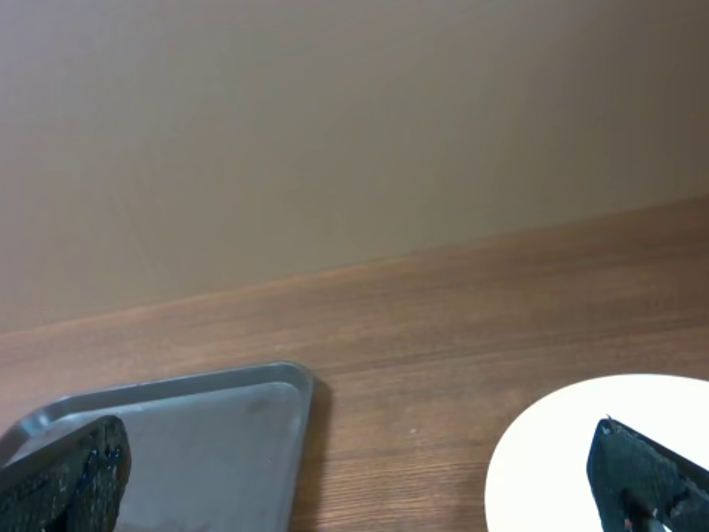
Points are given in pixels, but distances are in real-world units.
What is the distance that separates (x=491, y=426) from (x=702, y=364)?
16.0 cm

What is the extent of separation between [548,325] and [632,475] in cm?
36.5

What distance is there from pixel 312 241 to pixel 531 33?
1.151 ft

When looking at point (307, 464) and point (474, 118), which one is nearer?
point (307, 464)

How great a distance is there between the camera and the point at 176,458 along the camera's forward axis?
1.232 feet

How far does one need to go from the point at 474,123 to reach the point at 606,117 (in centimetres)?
15.2

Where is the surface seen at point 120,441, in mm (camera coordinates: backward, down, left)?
(-93, 34, 45)

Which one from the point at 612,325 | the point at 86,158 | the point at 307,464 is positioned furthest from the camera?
the point at 86,158

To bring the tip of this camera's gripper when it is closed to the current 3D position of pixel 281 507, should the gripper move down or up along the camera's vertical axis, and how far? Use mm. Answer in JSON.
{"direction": "down", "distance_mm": 122}

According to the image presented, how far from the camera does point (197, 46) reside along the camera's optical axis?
531mm

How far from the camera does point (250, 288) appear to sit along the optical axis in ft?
2.123

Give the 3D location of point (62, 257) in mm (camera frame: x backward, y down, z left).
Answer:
(-655, -11, 399)

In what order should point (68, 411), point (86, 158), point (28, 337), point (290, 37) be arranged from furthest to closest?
1. point (28, 337)
2. point (86, 158)
3. point (290, 37)
4. point (68, 411)

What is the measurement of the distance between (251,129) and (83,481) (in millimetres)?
534

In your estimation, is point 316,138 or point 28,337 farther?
point 28,337

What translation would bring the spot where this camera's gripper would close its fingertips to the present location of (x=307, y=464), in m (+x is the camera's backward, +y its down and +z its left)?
(-0.246, 0.107, 0.034)

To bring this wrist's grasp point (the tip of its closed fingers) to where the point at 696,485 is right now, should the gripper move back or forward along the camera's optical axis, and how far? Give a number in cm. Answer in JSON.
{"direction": "back", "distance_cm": 2.8}

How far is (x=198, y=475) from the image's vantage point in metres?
0.355

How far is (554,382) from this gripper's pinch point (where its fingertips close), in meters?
0.309

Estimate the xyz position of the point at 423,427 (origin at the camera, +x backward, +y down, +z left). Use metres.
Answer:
(-0.348, 0.118, -0.050)

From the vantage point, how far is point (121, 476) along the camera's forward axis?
0.307ft

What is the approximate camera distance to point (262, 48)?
530 mm

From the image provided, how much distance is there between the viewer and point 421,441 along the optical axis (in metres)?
0.337

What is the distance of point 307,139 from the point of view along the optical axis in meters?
0.573

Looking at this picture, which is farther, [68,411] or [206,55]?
[206,55]

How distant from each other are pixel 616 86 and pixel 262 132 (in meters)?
0.411

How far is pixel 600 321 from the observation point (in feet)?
1.350
